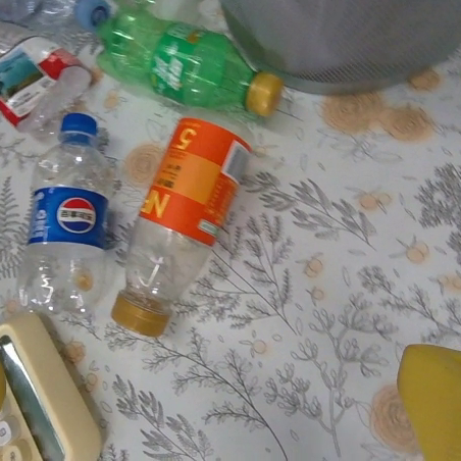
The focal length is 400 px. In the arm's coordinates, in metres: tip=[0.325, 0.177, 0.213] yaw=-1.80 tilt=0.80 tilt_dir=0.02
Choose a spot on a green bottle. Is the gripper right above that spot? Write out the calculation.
Green bottle: pixel (192, 65)
Going straight down, the gripper lands at: (270, 357)
Offset right in the picture ≈ -0.036 m
Offset up in the picture ≈ 0.202 m
Picture right, in the arm's axes = (cos(yaw), sin(yaw)) = (cos(-1.80), sin(-1.80)) = (-0.227, -0.974)
Picture up, in the arm's axes = (-sin(yaw), cos(yaw)) = (0.974, -0.227)
Move = offset right × picture right + offset up × picture up = -0.036 × (-0.227, -0.974) + 0.202 × (0.974, -0.227) = (0.205, -0.011) m
Target = tip + move = (0.325, 0.177) + (0.205, -0.011) = (0.530, 0.166) m
Length of the move = √(0.205² + (-0.011)²) = 0.205 m
Lined up (within 0.02 m)? 0.205 ≥ 0.02, so no
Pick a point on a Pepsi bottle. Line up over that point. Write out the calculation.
Pepsi bottle: pixel (61, 277)
Going straight down, the gripper lands at: (270, 357)
Offset right in the picture ≈ -0.138 m
Offset up in the picture ≈ 0.055 m
Picture right, in the arm's axes = (cos(yaw), sin(yaw)) = (cos(-1.80), sin(-1.80)) = (-0.227, -0.974)
Picture up, in the arm's axes = (-sin(yaw), cos(yaw)) = (0.974, -0.227)
Move = offset right × picture right + offset up × picture up = -0.138 × (-0.227, -0.974) + 0.055 × (0.974, -0.227) = (0.085, 0.122) m
Target = tip + move = (0.325, 0.177) + (0.085, 0.122) = (0.410, 0.299) m
Length of the move = √(0.085² + 0.122²) = 0.149 m
Lined up before the move (within 0.02 m)? 0.149 ≥ 0.02, so no
